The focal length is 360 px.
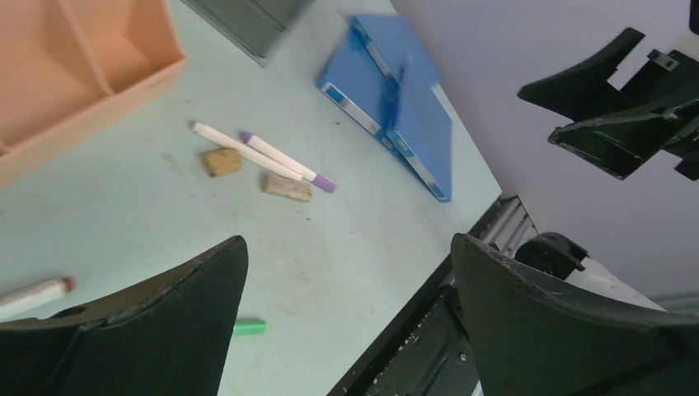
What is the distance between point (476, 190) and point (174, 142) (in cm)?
53.7

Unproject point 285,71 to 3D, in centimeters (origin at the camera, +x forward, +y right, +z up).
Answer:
(46.4, -8.6, 16.8)

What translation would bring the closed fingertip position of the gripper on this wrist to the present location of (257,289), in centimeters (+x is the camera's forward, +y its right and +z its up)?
(18.2, -8.6, -6.6)

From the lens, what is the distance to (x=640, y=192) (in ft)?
2.15

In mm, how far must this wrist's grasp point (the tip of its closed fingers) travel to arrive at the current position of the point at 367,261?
291

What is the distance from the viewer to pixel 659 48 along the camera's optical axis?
22.57 inches

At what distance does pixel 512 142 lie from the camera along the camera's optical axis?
760 millimetres

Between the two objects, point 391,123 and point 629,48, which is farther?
point 391,123

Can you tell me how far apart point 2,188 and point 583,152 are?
458 mm

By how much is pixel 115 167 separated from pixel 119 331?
27.4cm

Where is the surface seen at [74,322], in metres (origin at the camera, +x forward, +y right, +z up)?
(0.060, -0.047, -0.021)

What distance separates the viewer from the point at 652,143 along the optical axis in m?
0.30

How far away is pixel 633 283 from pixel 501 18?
0.60 metres

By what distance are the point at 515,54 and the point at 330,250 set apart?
57.3 centimetres

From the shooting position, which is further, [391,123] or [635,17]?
[635,17]

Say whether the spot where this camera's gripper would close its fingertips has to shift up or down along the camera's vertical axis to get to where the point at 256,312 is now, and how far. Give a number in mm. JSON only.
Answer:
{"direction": "down", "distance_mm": 85}

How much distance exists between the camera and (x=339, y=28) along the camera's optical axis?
58.4 cm

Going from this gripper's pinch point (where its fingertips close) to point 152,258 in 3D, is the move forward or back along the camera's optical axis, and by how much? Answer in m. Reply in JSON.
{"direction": "forward", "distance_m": 0.134}

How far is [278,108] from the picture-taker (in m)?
0.43

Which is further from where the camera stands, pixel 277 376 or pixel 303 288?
pixel 303 288

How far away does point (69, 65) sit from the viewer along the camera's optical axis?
261 mm

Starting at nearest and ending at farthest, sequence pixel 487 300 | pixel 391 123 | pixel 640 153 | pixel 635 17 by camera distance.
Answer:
pixel 487 300
pixel 640 153
pixel 391 123
pixel 635 17

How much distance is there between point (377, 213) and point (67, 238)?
12.95 inches

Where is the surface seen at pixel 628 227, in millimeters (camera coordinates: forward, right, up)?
(687, 543, -55)

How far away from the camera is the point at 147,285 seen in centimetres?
9.1

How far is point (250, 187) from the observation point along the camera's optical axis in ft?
1.20

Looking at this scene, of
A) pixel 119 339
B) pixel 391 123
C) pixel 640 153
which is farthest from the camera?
pixel 391 123
